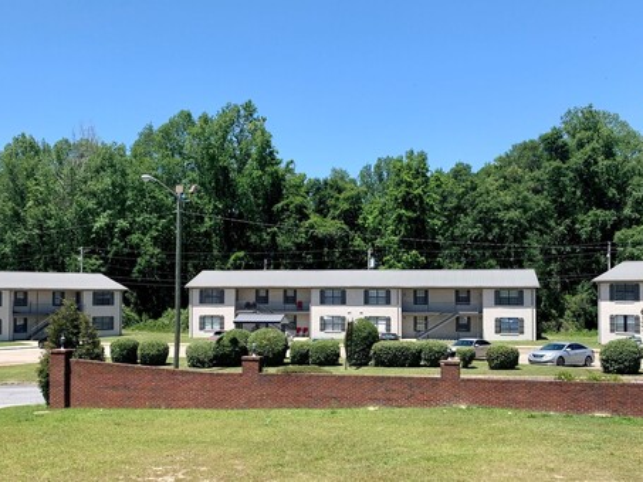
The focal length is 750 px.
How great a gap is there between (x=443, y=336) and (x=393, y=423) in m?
46.9

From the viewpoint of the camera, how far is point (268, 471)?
13.3 meters

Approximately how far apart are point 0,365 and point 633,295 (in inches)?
1790

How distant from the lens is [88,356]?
30894mm

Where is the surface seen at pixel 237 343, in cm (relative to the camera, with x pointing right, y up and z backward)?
(-409, -504, -3687)

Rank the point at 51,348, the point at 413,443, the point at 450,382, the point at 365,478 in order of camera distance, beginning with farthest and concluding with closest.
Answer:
1. the point at 51,348
2. the point at 450,382
3. the point at 413,443
4. the point at 365,478

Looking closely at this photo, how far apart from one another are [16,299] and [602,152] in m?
59.0

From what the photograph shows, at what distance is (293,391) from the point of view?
2267 cm

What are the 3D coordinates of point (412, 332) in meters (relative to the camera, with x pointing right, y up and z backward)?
(7.97, -8.03, -65.58)

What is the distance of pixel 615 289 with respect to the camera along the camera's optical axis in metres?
59.0

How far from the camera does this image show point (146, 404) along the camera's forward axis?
23931 mm

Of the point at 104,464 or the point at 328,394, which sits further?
the point at 328,394

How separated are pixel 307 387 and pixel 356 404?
5.21 ft

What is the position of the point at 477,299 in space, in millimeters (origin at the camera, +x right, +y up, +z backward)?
(13448, -5075, -64213)

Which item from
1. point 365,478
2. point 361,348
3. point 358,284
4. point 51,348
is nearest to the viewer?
point 365,478

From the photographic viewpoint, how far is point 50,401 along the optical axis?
81.9 ft

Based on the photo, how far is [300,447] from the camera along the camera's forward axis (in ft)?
50.7

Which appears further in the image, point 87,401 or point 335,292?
point 335,292

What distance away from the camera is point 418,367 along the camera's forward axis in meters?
35.3

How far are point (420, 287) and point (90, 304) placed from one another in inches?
1267

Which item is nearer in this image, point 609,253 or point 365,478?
point 365,478

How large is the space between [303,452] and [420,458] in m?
2.37

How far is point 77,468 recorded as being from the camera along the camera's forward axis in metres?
13.7
